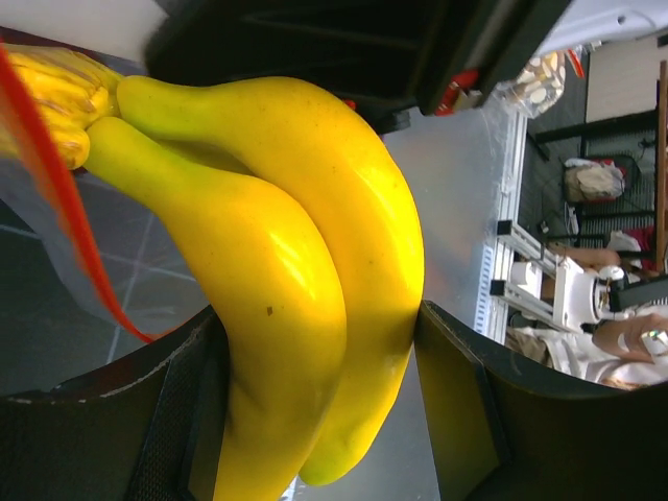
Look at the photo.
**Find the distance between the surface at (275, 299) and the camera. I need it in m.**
0.104 m

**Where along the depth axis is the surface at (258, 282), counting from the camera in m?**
0.104 m

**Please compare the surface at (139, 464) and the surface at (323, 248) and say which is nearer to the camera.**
the surface at (139, 464)

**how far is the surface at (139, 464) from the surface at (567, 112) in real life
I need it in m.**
4.110 m

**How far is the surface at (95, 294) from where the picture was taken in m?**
0.302 m

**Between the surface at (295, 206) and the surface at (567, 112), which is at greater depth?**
the surface at (567, 112)

